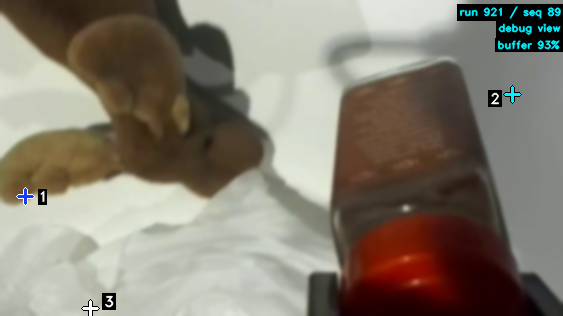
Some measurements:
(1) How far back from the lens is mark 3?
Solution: Approximately 381 millimeters.
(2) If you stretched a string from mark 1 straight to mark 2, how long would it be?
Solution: Approximately 243 millimeters.
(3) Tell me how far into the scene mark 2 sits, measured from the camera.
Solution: Approximately 324 millimeters.
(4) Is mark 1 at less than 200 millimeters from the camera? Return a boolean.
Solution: False
